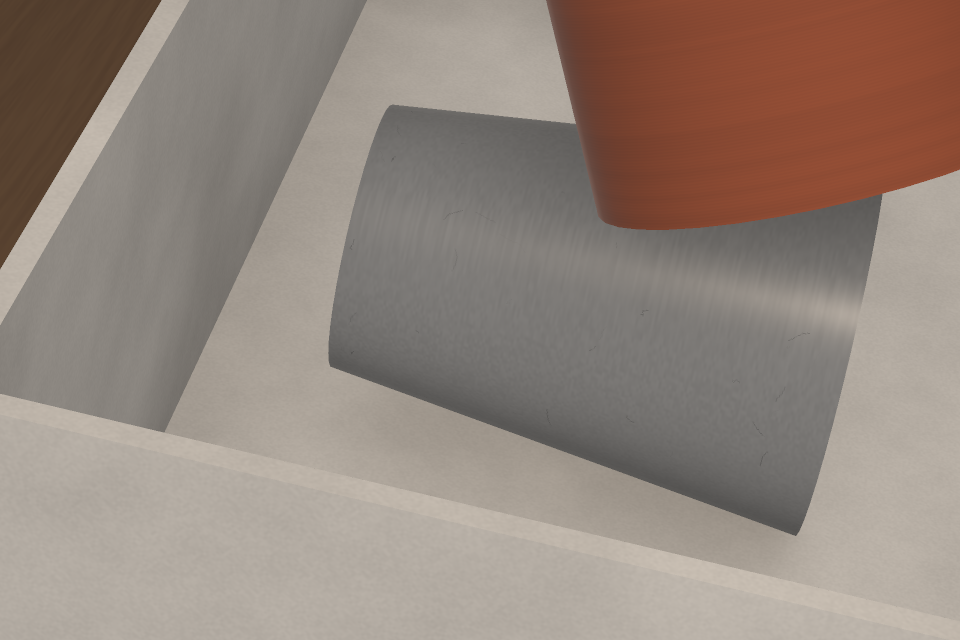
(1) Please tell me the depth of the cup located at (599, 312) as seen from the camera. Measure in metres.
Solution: about 0.559 meters
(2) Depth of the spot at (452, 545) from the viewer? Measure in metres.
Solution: about 0.408 meters
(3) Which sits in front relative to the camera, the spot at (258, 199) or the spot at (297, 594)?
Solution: the spot at (297, 594)
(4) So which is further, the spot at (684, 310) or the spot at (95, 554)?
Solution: the spot at (684, 310)
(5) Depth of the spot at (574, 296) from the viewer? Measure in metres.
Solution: about 0.559 meters
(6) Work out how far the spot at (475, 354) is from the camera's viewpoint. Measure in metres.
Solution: about 0.568 meters
